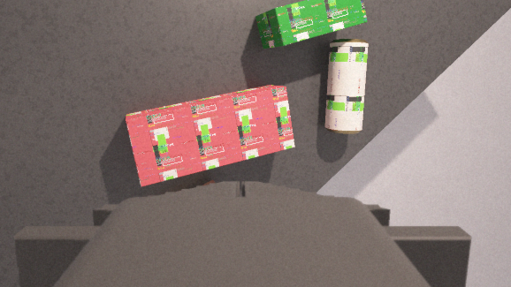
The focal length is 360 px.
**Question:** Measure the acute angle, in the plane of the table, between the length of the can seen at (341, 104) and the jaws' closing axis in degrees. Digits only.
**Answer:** 88

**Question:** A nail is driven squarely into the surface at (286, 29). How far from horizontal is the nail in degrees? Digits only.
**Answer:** 89

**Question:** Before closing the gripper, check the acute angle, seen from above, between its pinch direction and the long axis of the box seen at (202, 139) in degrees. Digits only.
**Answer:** 10

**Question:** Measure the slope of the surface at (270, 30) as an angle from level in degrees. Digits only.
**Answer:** 90

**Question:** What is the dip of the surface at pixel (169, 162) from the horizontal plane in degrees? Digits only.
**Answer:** 0

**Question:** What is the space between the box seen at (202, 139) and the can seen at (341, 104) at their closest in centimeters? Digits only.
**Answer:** 6.9

